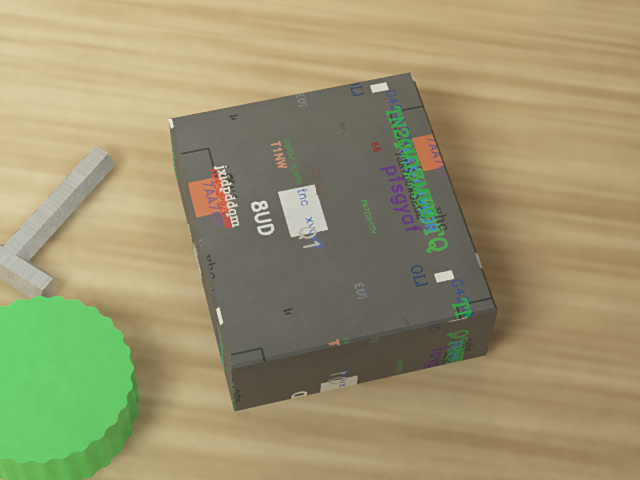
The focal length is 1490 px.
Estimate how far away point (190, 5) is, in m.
0.498
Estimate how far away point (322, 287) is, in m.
0.411
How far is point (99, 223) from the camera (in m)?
0.453
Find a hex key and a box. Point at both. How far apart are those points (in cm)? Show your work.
Hex key: pixel (47, 224), depth ~ 44.4 cm
Box: pixel (329, 240), depth ~ 41.9 cm
Difference in the image plane ~ 8.4 cm
Depth difference = 44.4 - 41.9 = 2.5 cm
Distance = sqrt(difference in the image plane**2 + depth difference**2) = sqrt(8.4**2 + 2.5**2) = 8.8 cm
